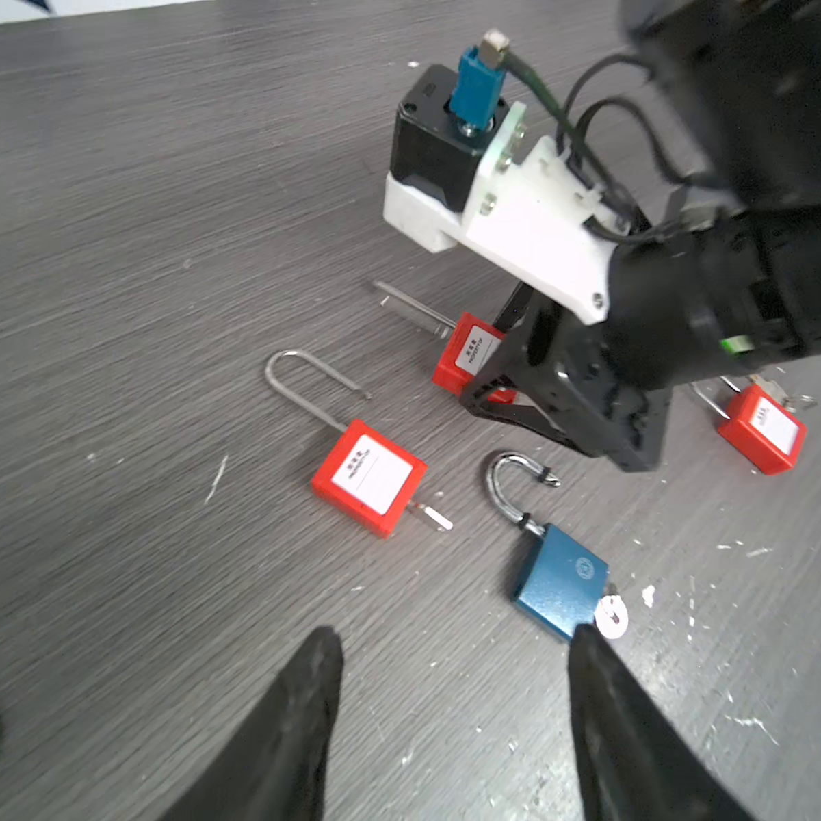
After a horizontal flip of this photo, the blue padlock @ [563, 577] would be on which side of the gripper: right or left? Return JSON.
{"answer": "left"}
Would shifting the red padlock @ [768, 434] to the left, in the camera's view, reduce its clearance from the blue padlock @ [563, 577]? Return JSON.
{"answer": "yes"}
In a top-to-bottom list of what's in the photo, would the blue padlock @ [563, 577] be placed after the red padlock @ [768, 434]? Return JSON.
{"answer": "yes"}
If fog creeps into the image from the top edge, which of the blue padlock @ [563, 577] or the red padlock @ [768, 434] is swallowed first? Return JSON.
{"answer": "the red padlock"}
